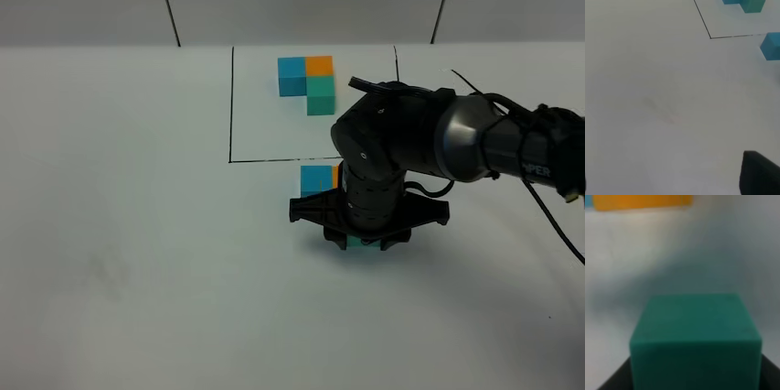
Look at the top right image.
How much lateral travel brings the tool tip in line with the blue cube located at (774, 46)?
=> 23 cm right.
